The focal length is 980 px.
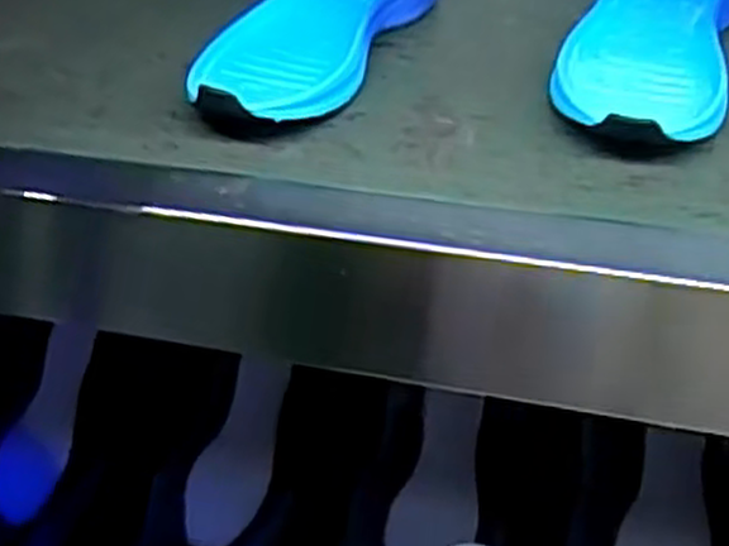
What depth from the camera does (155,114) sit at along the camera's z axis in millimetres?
585

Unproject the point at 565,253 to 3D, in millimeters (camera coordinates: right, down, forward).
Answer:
(96, -9, 478)

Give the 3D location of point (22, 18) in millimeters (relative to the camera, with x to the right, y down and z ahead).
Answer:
(-254, -189, 715)

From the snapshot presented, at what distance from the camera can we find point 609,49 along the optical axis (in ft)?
1.922

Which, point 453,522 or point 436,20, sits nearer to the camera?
point 436,20

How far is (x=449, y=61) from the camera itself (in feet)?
2.044

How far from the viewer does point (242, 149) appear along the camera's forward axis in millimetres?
550

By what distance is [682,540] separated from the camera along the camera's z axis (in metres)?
0.855

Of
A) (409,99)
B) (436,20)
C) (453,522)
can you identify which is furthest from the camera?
(453,522)

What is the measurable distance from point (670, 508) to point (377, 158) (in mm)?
493

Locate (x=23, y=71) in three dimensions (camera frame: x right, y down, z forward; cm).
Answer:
(-22.6, -13.4, 63.9)

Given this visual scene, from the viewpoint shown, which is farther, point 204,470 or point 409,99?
point 204,470

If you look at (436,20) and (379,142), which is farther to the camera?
(436,20)

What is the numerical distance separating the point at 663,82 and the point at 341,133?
18.1cm

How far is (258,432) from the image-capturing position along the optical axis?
936 millimetres

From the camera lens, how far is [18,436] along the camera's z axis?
0.964 metres

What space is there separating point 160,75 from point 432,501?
464 millimetres

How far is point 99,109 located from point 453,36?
235 mm

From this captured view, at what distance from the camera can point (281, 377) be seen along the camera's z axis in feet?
3.097

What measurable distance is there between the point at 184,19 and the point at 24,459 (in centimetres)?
49.5

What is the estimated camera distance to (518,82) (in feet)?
1.960

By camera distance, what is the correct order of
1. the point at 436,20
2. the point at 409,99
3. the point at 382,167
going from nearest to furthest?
the point at 382,167 → the point at 409,99 → the point at 436,20

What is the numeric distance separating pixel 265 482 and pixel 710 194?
548 mm
